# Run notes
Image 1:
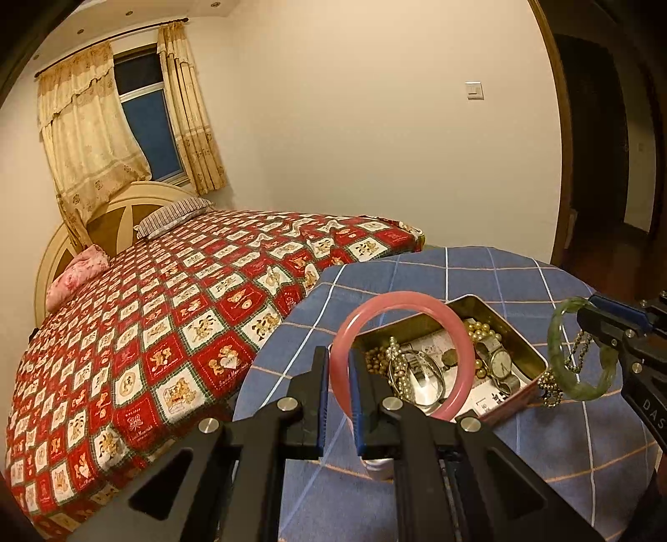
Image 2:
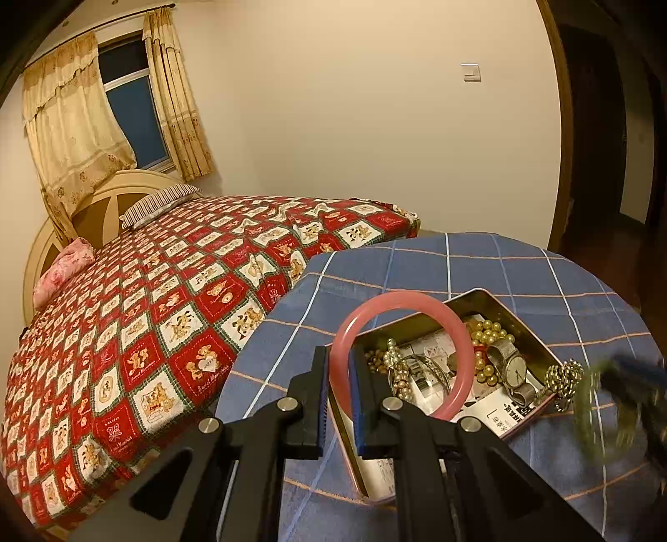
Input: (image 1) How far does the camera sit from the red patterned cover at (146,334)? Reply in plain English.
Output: Estimated at 43.5 centimetres.
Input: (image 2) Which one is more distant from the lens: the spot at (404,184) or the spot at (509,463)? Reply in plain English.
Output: The spot at (404,184), I'd say.
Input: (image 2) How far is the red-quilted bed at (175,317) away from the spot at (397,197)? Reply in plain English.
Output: Approximately 145.0 centimetres.
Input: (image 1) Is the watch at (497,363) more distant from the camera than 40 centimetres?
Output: No.
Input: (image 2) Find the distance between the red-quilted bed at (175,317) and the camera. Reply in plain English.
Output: It's 38.6 centimetres away.
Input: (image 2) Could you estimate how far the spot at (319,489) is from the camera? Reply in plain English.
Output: It's roughly 16.2 centimetres from the lens.
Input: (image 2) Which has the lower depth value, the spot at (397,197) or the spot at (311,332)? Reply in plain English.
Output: The spot at (311,332) is closer.
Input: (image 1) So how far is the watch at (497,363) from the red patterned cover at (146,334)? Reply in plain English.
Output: Just about 61.7 centimetres.
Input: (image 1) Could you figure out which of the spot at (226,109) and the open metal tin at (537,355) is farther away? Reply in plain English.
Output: The spot at (226,109) is deeper.
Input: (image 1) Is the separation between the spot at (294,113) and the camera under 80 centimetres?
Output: No.
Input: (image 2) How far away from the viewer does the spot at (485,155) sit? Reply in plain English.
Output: That's 100.1 centimetres.
